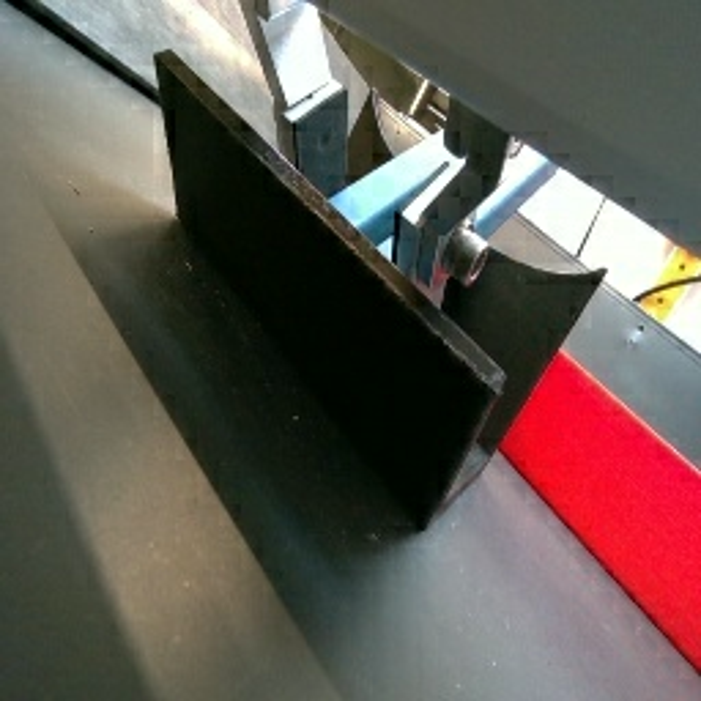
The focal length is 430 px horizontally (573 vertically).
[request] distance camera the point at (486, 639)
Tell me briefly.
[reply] Maybe 9.2 cm.
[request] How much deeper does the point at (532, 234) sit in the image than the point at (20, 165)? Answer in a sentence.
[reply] It's 47.5 cm deeper.
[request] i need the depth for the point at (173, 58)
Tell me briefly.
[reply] Roughly 12.5 cm.
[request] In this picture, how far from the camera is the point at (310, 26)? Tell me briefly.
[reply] Depth: 12.5 cm.
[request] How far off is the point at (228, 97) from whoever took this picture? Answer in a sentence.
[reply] The point at (228, 97) sits about 36.7 cm away.
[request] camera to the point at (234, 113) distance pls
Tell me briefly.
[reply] Somewhere near 11.5 cm.
